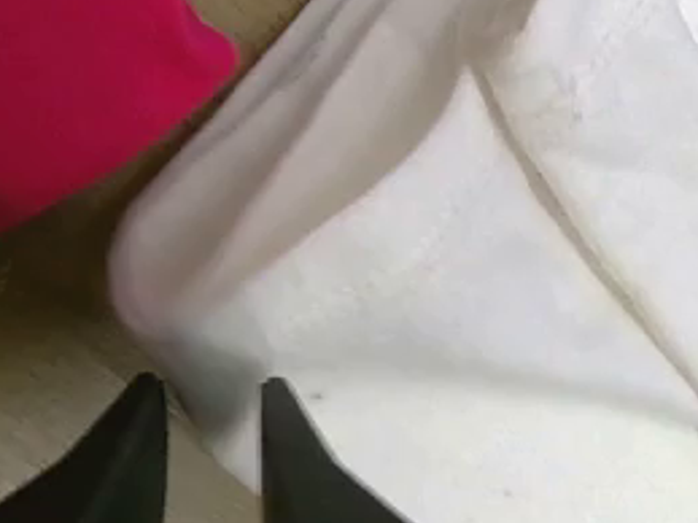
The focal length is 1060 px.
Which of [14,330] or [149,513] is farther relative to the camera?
[14,330]

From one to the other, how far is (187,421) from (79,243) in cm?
3.6

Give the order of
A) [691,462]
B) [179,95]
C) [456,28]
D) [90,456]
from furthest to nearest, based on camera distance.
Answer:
1. [691,462]
2. [456,28]
3. [179,95]
4. [90,456]

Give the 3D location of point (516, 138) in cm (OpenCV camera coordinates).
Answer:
(2.7, -2.0, 17.5)

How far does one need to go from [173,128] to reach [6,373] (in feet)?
0.147

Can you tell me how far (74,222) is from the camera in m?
0.155

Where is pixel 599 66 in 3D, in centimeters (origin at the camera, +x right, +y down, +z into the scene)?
(4.1, -3.2, 17.9)

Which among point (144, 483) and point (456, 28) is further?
point (456, 28)

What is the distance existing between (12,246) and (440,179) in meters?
0.067

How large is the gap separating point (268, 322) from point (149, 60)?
4.2cm

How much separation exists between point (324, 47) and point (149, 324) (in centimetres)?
4.9

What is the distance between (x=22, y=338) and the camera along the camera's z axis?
155 millimetres

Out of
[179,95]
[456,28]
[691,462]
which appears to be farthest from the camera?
[691,462]

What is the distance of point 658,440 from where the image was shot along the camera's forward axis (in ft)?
0.710

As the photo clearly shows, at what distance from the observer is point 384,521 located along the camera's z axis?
0.309 ft

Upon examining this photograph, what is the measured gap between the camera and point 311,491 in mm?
100

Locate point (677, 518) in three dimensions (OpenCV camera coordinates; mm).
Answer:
(68, 53, 225)

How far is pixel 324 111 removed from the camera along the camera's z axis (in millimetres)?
158

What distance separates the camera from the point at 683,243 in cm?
20.1

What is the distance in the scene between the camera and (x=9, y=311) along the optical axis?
15.3cm

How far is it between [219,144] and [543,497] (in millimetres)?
99

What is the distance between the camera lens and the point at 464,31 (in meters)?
0.167
